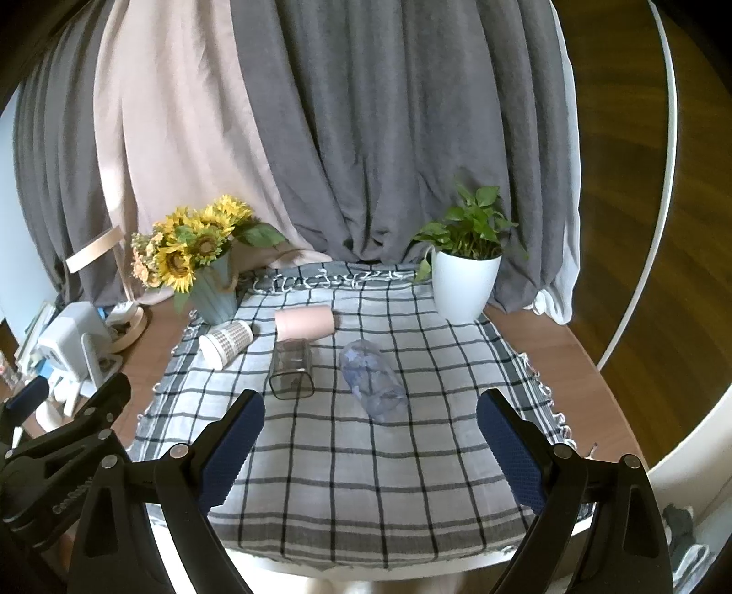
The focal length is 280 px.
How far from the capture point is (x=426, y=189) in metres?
0.611

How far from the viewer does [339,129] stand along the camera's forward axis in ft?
1.579

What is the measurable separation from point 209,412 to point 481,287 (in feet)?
1.765

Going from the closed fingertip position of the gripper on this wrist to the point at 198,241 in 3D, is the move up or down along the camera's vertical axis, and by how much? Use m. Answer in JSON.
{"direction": "up", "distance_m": 0.167}

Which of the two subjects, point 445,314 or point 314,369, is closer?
point 314,369

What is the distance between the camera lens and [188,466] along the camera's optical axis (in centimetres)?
6.1

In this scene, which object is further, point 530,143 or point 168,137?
point 168,137

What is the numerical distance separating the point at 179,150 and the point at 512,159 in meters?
0.726

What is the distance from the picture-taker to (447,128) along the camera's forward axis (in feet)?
1.526

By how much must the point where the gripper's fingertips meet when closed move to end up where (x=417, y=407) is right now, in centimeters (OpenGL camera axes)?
(7.2, -10.6, -27.8)

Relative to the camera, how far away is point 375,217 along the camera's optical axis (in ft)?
1.949

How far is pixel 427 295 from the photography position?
64.9 centimetres

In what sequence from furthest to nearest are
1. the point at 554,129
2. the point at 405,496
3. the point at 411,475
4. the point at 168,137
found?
the point at 168,137, the point at 554,129, the point at 411,475, the point at 405,496

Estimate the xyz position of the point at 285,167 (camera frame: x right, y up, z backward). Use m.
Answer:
(-0.188, 0.328, -0.548)

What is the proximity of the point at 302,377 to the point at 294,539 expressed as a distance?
0.885 ft

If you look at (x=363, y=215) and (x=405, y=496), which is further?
(x=363, y=215)

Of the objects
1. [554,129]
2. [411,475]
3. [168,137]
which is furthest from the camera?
[168,137]

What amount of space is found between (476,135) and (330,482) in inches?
24.78

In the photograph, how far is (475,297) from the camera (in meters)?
0.519

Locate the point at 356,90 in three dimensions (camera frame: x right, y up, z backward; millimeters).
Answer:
(-29, 466, -451)

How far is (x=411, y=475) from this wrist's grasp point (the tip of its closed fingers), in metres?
0.262

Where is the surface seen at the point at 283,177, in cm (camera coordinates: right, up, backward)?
(-20.5, 32.3, -59.4)

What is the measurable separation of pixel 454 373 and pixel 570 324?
0.334m

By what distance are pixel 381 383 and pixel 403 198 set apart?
381mm

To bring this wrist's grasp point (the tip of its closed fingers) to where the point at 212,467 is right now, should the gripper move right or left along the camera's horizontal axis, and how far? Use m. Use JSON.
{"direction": "left", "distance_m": 0.048}

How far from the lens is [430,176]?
584 mm

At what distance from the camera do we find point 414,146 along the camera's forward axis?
0.532m
